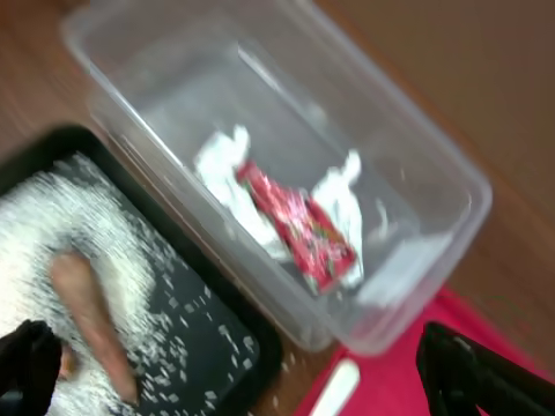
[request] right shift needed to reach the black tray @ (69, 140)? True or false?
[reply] false
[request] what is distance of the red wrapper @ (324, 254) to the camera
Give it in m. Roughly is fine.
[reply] 0.33 m
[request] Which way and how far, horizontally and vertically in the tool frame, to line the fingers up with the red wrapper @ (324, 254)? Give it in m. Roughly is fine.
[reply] right: 0.08 m, then down: 0.11 m
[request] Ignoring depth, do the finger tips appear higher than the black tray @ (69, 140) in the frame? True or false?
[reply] false
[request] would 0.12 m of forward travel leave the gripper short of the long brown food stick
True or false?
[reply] true
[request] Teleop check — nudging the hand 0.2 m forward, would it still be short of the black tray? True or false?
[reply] true
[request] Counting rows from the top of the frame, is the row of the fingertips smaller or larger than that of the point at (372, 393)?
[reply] smaller
